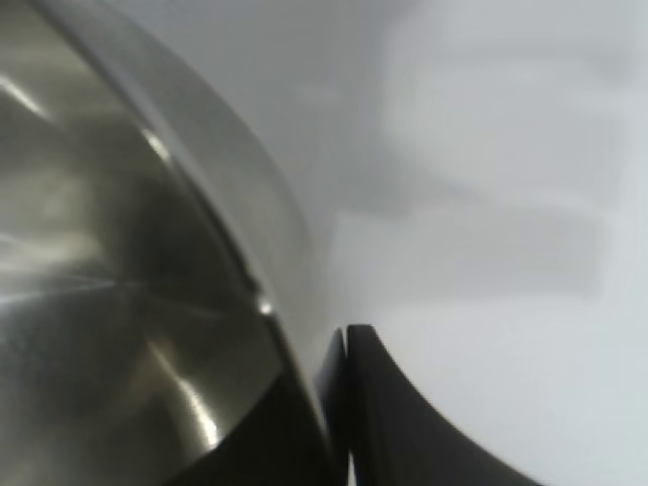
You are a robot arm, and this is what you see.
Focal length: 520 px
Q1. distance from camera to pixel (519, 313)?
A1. Estimated at 17.9 cm.

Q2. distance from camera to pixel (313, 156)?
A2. Estimated at 19.9 cm.

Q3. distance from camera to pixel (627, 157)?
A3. Estimated at 16.3 cm.

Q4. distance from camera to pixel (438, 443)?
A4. Estimated at 7.2 cm.

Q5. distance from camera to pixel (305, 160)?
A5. Estimated at 20.0 cm.

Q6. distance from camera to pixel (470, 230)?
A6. Estimated at 18.1 cm.

